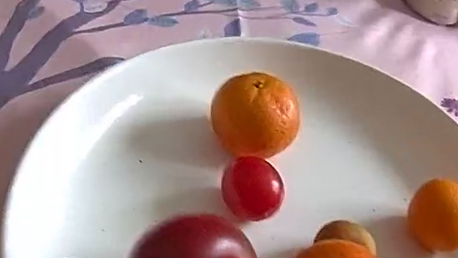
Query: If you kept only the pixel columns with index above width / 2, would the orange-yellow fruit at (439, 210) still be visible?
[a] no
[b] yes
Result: [b] yes
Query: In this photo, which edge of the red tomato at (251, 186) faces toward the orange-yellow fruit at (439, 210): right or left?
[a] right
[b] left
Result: [a] right
